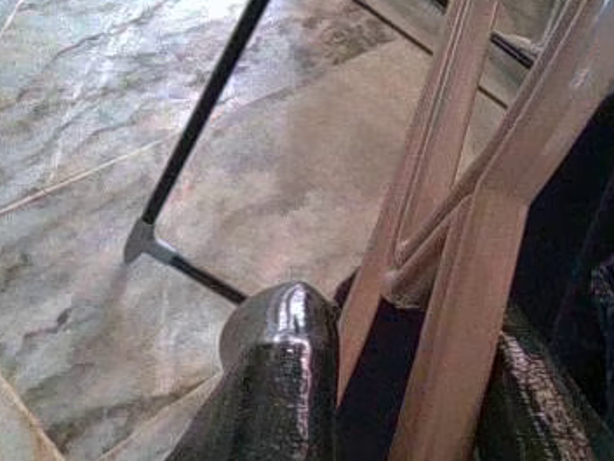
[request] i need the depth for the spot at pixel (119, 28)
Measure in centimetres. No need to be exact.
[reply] approx. 105 centimetres
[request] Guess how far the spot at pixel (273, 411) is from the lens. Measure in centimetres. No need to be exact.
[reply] approx. 6 centimetres
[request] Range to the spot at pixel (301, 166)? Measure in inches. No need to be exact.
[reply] approx. 42 inches
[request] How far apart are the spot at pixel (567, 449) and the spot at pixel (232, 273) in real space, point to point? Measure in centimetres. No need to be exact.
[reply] approx. 88 centimetres
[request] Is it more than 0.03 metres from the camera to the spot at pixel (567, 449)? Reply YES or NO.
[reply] YES
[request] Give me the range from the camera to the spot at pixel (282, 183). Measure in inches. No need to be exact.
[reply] approx. 40 inches
